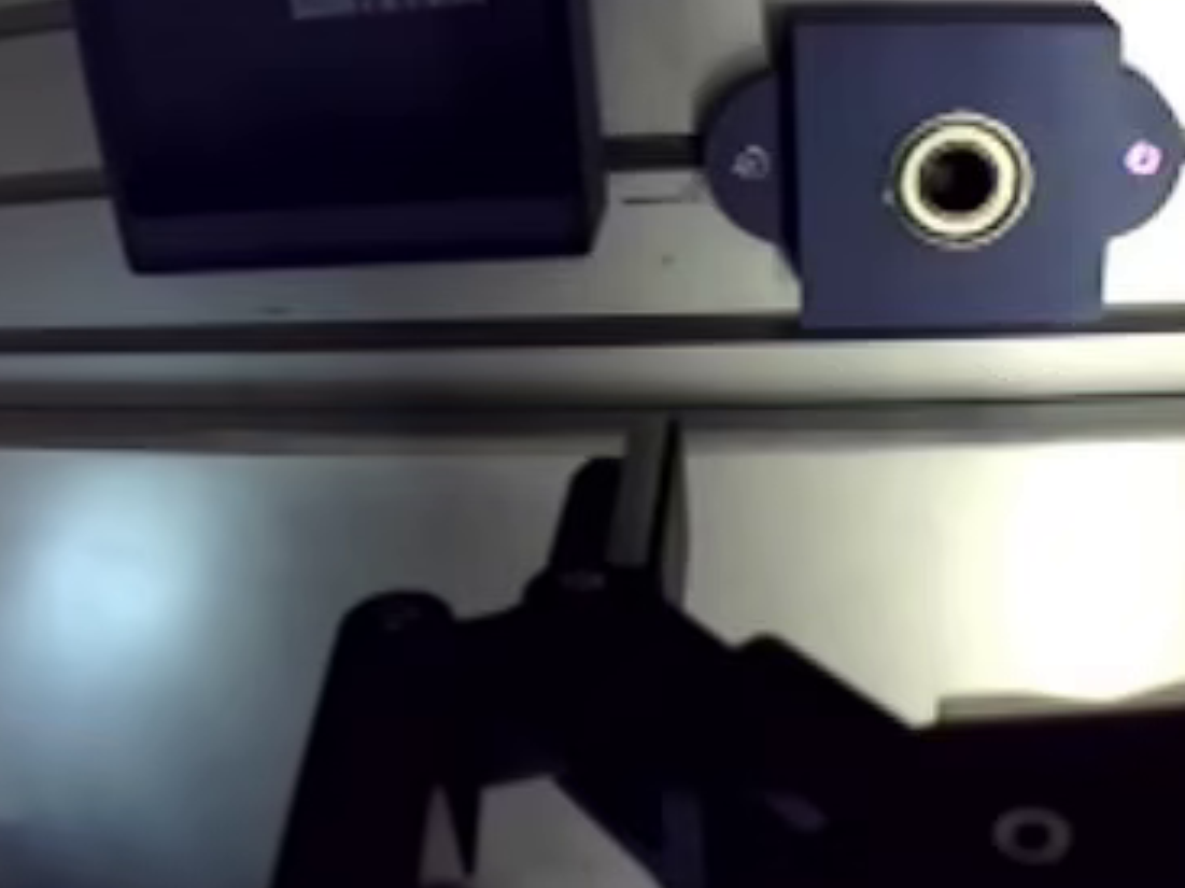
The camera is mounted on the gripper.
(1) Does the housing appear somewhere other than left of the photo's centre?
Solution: Yes.
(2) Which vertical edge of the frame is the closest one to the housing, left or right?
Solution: Right.
